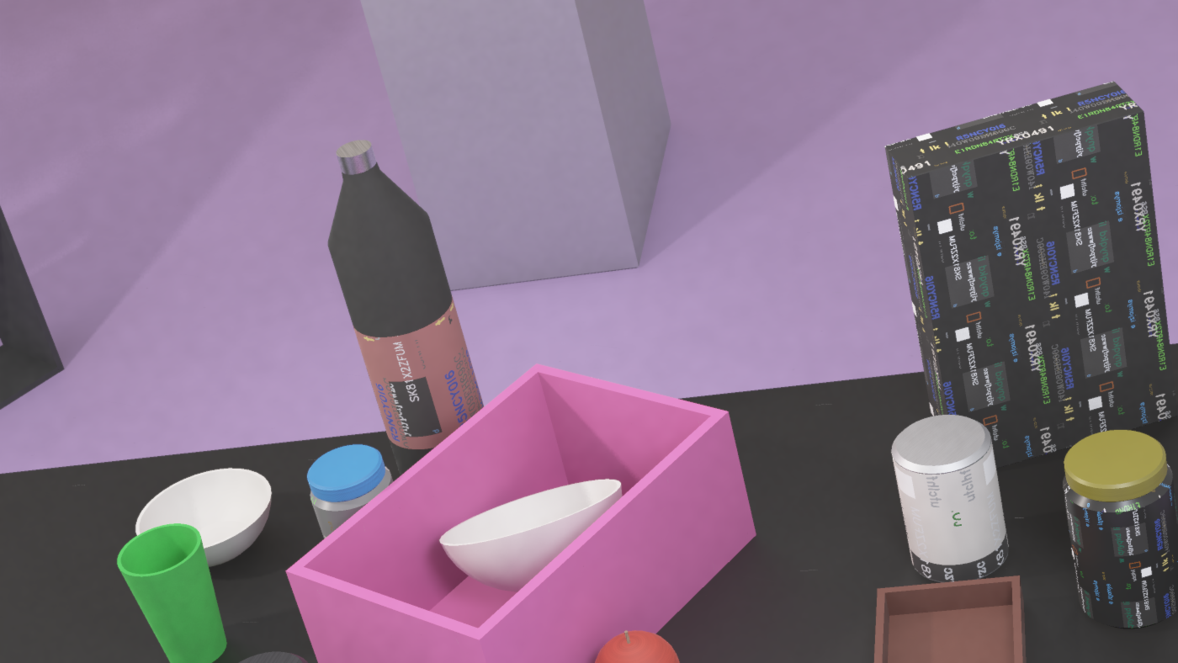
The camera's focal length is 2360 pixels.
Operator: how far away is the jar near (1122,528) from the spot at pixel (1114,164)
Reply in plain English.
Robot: Looks like 0.30 metres.
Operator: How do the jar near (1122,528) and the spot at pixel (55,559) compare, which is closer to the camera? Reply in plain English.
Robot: I'd say the jar near (1122,528).
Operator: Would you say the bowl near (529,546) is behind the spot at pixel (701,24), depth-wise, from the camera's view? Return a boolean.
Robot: false
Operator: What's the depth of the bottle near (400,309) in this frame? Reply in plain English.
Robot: Looks like 1.96 metres.
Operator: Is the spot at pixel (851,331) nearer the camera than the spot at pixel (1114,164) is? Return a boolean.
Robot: false
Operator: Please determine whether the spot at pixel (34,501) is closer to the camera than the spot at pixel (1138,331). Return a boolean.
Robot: false
